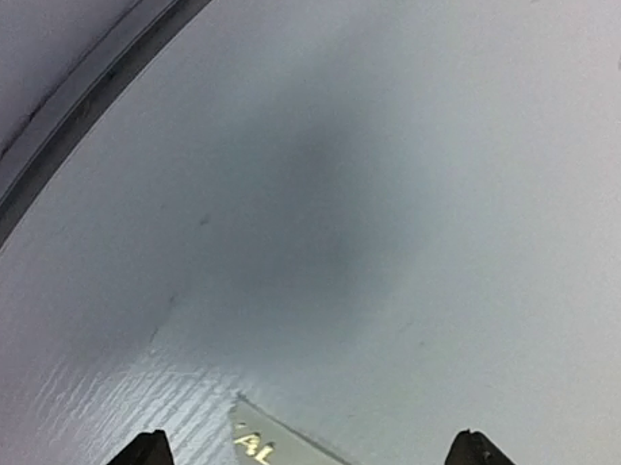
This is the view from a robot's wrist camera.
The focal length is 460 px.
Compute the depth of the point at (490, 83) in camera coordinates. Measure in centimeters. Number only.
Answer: 18.1
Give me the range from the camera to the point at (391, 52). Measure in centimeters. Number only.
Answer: 16.7
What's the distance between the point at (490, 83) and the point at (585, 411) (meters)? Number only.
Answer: 0.186
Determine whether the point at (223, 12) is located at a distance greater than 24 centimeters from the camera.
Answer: No
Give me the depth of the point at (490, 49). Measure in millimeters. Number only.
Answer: 181
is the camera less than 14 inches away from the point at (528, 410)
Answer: Yes
